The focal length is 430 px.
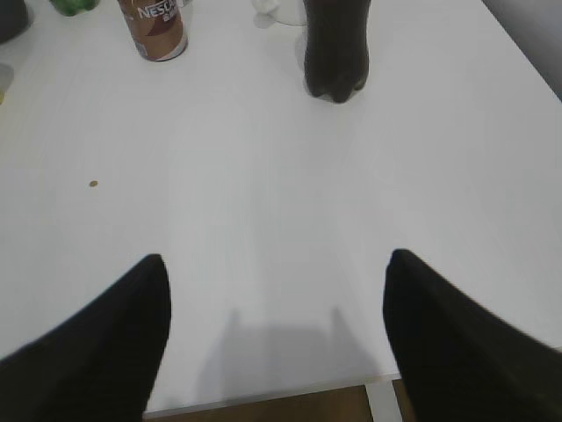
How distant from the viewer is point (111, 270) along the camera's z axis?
289 millimetres

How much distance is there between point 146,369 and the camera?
0.103 m

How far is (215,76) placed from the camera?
1.364ft

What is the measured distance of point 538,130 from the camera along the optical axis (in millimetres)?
344

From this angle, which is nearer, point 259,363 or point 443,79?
point 259,363

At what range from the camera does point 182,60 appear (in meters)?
0.436

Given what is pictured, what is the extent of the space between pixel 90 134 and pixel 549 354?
0.378 m

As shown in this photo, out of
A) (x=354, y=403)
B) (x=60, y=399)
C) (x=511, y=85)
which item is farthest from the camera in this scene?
(x=511, y=85)

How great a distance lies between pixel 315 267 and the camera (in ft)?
0.923

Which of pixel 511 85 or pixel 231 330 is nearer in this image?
pixel 231 330

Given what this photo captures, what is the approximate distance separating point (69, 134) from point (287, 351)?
26.7 cm

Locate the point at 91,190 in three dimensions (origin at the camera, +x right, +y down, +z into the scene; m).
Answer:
(-0.147, -0.004, 0.334)

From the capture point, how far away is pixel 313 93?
382mm

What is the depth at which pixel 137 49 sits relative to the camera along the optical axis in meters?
0.440

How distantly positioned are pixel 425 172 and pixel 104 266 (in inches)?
9.40

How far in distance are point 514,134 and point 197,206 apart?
0.831 ft

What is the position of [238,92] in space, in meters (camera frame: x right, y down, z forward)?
(-0.041, -0.094, 0.398)

